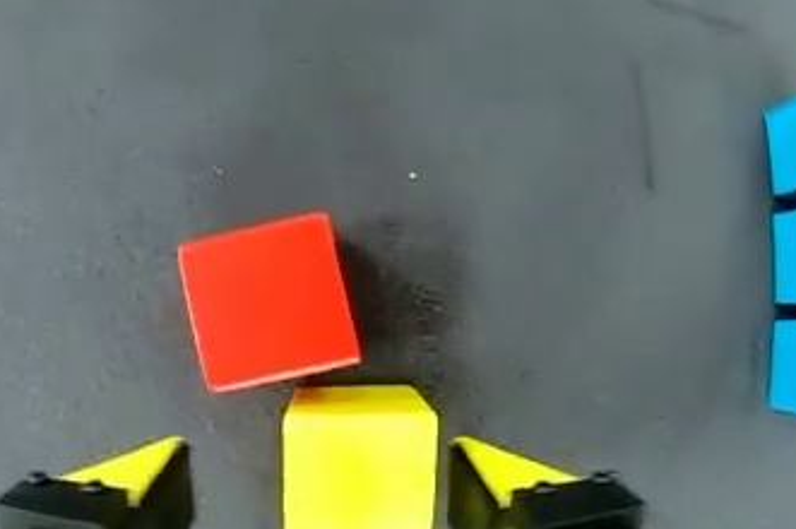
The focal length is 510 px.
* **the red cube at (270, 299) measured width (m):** 0.030
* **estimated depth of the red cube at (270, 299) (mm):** 93
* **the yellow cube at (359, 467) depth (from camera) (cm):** 9.0
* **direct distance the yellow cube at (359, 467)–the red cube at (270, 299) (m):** 0.036
